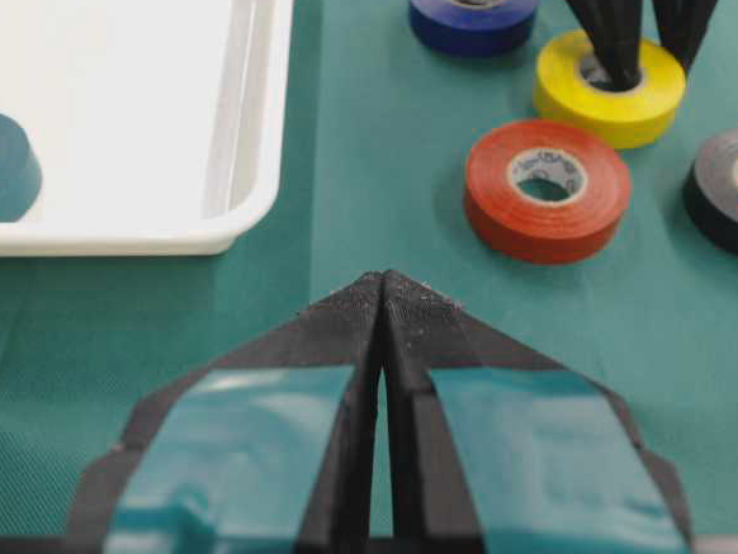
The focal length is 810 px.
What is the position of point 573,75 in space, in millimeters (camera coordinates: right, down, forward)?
(98, -97, 388)

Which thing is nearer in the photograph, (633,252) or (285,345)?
(285,345)

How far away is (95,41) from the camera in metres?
0.43

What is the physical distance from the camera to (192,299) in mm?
326

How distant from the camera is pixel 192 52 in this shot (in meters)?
0.43

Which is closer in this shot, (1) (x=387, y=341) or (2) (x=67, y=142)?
(1) (x=387, y=341)

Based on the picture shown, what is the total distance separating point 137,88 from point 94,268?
118mm

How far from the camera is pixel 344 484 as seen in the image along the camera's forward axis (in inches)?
2.66

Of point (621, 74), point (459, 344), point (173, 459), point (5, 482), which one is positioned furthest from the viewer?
point (621, 74)

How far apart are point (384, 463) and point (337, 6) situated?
291 millimetres

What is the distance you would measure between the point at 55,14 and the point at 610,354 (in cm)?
35.2

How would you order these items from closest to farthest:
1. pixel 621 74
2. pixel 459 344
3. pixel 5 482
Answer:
pixel 459 344 < pixel 5 482 < pixel 621 74

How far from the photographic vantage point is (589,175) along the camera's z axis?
345mm

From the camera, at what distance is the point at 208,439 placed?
0.06m

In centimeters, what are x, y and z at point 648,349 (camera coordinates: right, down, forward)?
(10.8, 2.8, 31.2)

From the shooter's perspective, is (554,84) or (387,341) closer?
(387,341)

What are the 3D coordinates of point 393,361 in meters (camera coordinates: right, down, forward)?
(0.003, 0.010, 0.091)

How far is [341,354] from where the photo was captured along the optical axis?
0.08 m

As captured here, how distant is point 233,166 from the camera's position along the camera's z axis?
1.215 feet

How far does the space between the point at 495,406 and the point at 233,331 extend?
0.26 meters

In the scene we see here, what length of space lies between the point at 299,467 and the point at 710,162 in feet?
1.10

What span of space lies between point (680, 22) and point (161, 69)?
0.853 feet

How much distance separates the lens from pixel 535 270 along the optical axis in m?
0.34
